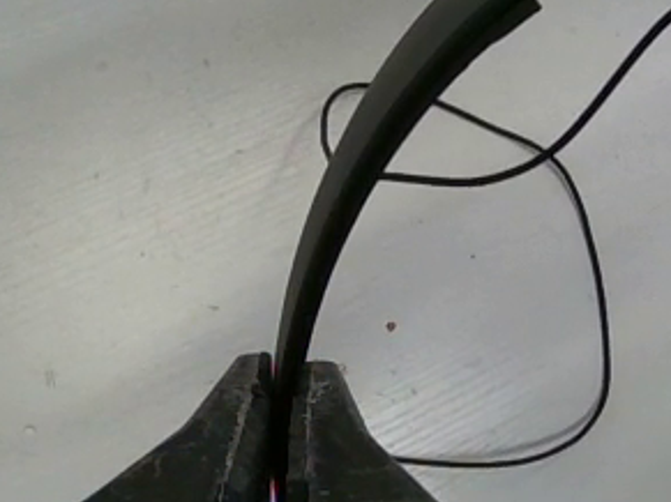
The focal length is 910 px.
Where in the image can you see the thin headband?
(409, 109)

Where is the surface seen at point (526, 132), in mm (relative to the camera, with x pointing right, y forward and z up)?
(86, 409, 53)

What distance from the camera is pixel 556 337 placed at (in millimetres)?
398

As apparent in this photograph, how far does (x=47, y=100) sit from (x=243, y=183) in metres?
0.08

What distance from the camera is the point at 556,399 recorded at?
15.48 inches

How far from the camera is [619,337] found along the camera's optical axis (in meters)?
0.41

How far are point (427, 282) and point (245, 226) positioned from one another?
81 millimetres

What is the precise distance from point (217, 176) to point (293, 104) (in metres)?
0.04

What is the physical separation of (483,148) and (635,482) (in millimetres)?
162

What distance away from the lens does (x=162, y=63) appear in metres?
0.36

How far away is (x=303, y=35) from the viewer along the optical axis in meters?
0.38

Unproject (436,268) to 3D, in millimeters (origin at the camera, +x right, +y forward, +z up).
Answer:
(43, 385, -7)

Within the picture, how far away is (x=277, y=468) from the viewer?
0.415 feet

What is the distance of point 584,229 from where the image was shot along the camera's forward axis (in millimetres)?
411

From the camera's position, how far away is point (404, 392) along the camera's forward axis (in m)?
0.37

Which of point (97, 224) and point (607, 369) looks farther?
point (607, 369)

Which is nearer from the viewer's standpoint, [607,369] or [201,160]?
[201,160]

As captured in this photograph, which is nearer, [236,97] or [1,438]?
[1,438]
